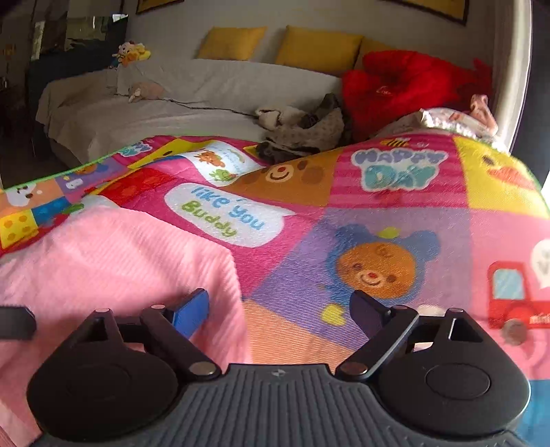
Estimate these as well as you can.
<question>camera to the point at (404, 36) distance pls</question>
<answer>79.4 cm from the camera.</answer>
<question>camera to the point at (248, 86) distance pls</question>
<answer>105.3 cm from the camera.</answer>
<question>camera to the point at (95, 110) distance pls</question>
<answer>99.9 cm from the camera.</answer>
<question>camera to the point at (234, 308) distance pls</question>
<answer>13.0 cm from the camera.</answer>
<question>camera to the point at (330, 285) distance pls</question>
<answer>23.4 cm from the camera.</answer>
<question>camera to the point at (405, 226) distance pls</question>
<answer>27.3 cm from the camera.</answer>
